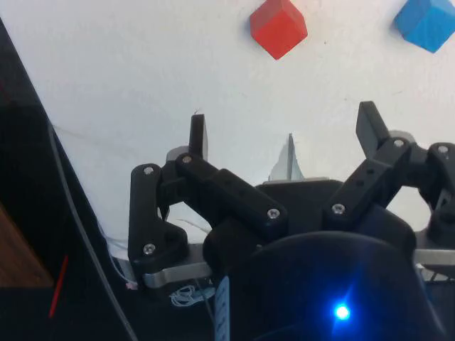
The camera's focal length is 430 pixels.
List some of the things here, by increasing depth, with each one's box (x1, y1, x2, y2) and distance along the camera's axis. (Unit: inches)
blue cube: [395, 0, 455, 53], 20.0 in
red cube: [250, 0, 308, 60], 20.1 in

